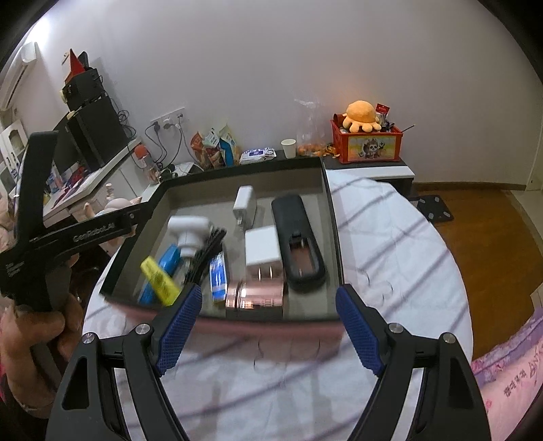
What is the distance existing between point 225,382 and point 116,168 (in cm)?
117.6

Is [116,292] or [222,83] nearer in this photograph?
[116,292]

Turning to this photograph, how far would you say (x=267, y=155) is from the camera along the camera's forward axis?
1060 millimetres

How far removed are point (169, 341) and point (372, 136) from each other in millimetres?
1021

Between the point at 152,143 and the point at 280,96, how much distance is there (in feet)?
2.689

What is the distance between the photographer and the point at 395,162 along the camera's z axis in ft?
2.865

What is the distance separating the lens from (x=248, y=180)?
328 mm

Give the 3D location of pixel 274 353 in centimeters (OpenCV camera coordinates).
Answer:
(0.6, 11.6, 17.8)

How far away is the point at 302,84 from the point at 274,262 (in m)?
1.008

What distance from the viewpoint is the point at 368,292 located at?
0.646ft

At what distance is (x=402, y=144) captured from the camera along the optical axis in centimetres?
101.2

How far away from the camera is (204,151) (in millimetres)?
1042

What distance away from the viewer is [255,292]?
17.6cm

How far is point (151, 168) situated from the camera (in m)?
1.052

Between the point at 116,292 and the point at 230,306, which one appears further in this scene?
the point at 116,292

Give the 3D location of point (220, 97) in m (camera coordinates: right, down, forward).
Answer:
(-0.248, -0.711, 0.916)

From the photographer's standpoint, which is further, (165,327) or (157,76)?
(157,76)
